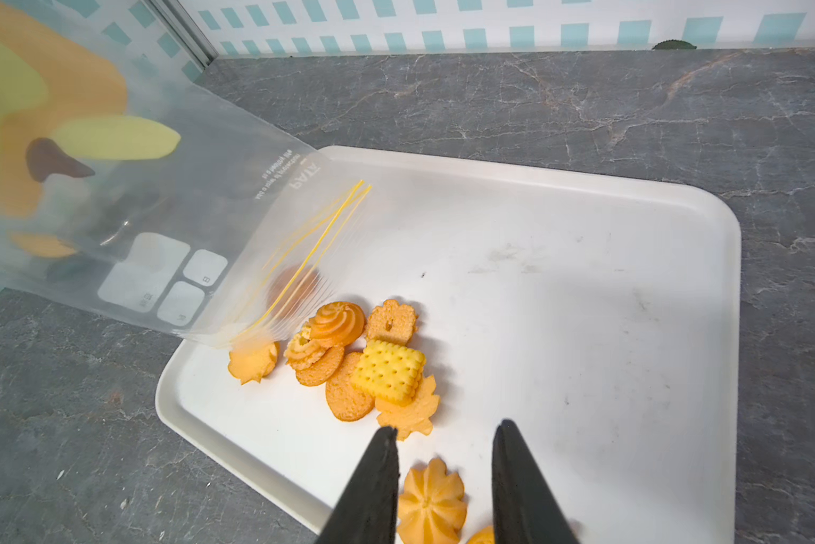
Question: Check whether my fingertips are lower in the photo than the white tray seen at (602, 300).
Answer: yes

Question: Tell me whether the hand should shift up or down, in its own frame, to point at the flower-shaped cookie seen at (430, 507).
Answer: down

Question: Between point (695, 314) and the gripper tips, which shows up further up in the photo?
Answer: point (695, 314)

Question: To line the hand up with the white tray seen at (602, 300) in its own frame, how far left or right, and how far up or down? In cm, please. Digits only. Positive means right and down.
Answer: (+10.8, +4.8)

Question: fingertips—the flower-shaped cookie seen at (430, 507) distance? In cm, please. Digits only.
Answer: 13.3

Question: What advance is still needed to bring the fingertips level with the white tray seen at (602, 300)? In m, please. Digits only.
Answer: 0.141

